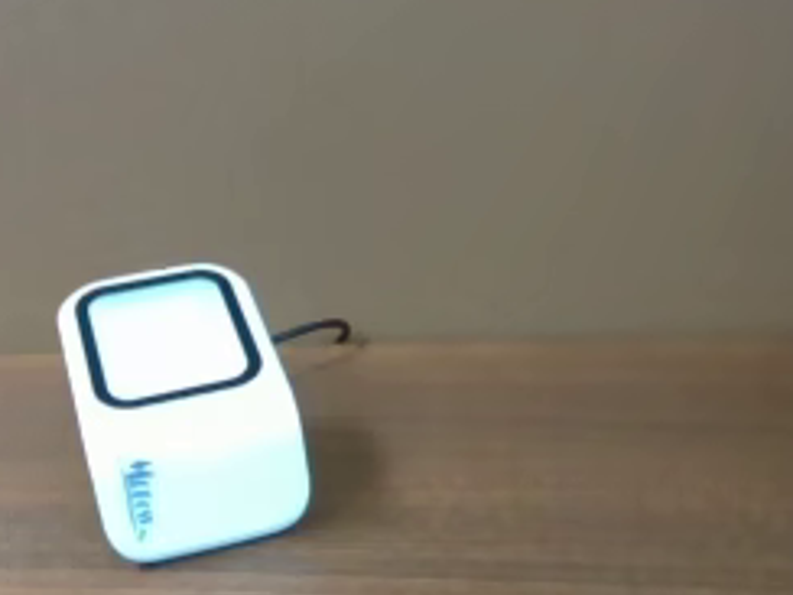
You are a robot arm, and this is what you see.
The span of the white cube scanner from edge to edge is 0.085 metres.
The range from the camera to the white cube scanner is 0.430 metres.
